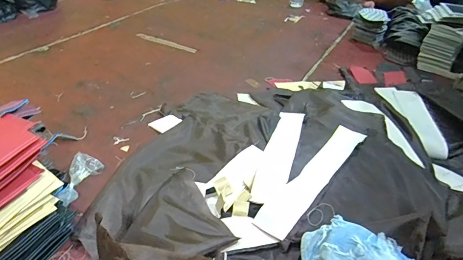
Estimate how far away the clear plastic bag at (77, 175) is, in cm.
75.2
